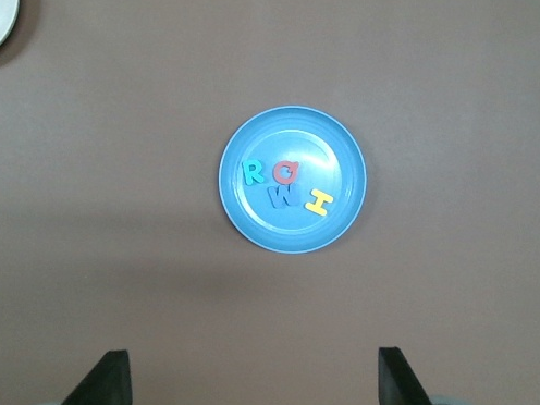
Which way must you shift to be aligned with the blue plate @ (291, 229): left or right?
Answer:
Right
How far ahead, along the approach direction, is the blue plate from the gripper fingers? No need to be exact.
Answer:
Approx. 0.42 meters
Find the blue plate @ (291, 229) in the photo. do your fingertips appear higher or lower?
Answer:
Lower
